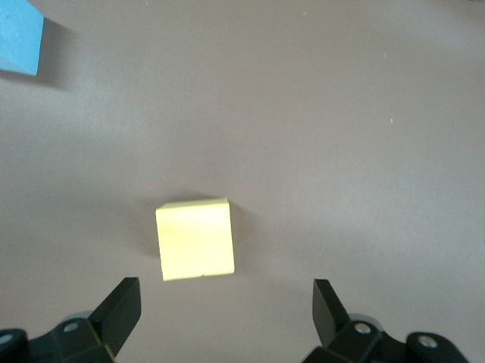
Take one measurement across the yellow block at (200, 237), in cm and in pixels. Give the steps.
True size: about 6.0 cm
Edge pixels: (159, 242), (230, 235)
Apparent size = sqrt((230 - 159)^2 + (242 - 235)^2) = 71 px
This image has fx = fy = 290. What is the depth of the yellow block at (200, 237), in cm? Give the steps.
Distance from the camera = focal length * true size / apparent size = 290 * 6.0 / 71 = 24.5 cm
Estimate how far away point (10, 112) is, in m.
0.29
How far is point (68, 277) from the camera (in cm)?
30.1
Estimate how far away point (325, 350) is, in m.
0.09
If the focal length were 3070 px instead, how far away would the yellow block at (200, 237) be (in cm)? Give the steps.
Distance from the camera = focal length * true size / apparent size = 3070 * 6.0 / 71 = 259.4 cm
